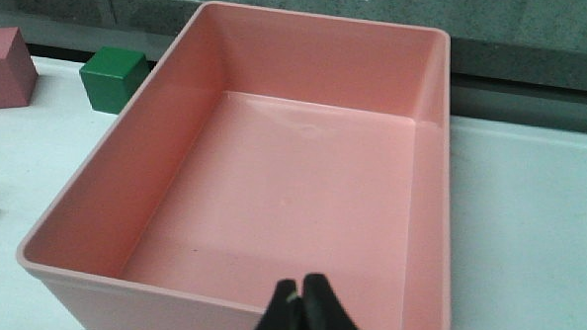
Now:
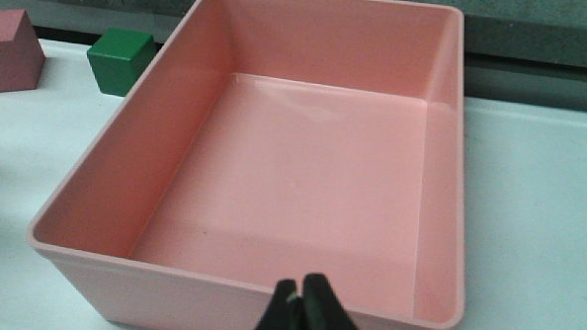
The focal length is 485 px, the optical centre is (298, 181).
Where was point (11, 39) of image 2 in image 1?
[4, 56]
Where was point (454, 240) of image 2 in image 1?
[441, 259]
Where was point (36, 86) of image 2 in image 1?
[27, 103]
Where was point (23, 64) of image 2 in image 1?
[15, 82]
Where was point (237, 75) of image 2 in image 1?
[229, 93]
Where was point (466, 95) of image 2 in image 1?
[453, 114]
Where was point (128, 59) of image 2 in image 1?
[121, 77]
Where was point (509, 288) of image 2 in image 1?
[496, 306]
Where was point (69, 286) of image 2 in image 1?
[59, 304]
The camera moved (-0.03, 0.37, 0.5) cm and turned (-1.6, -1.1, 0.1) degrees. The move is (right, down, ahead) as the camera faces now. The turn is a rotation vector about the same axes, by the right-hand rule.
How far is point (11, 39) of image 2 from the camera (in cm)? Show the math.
Match in image 1: (4, 56)
Lens distortion: small
With the camera's turn undone = (4, 56) rotated by (1.6, 1.1, -0.1) degrees = (14, 43)
Shift in y = 43 - 39 = 4 px, too small to triangulate
Depth by eye ≈ 47.3 cm
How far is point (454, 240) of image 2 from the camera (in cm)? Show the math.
Match in image 1: (441, 259)
Lens distortion: small
With the camera's turn undone = (441, 259) rotated by (1.6, 1.1, -0.1) degrees = (451, 245)
Shift in y = 245 - 240 = 5 px, too small to triangulate
Depth by eye ≈ 28.0 cm
